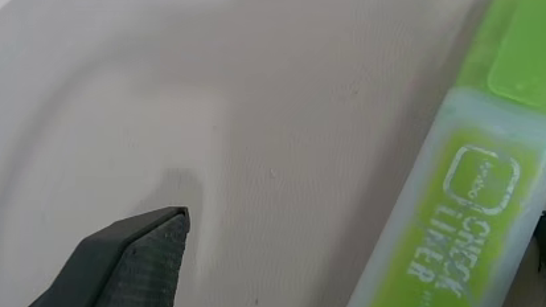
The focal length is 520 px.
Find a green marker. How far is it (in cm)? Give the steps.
Pixel: (475, 229)
Endpoints: (395, 204), (521, 258)
Size in the image = √((521 - 395)² + (258 - 204)²) = 137 px
True size ≈ 2.3 cm
Depth = focal length × true size / size in the image = 520 × 2.3 / 137 = 8.7 cm
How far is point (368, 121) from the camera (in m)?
0.118
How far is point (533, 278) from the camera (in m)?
0.101
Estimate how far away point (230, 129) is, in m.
0.125
